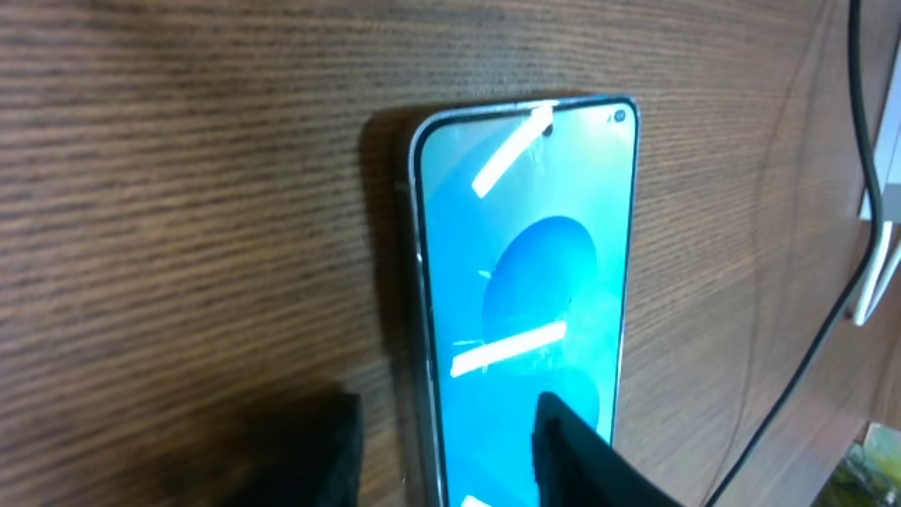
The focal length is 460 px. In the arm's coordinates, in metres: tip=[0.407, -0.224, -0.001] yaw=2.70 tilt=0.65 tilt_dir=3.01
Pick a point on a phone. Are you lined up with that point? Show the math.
Phone: pixel (521, 185)
Spot straight below the gripper: (428, 400)
Offset right in the image ~ 0.023 m
Offset up in the image ~ 0.046 m
Image right, in the arm's axes = (cos(yaw), sin(yaw)) = (cos(2.70), sin(2.70)) = (-0.904, 0.427)
Image up, in the arm's axes = (-sin(yaw), cos(yaw)) = (-0.427, -0.904)
Move = offset right * image right + offset up * image up = 0.023 * (-0.904, 0.427) + 0.046 * (-0.427, -0.904) = (-0.040, -0.032) m
Target = tip + move = (0.407, -0.224) + (-0.040, -0.032) = (0.367, -0.256) m
Length of the move = sqrt((-0.040)**2 + (-0.032)**2) = 0.051 m
Lined up (within 0.02 m)? 0.051 >= 0.02, so no
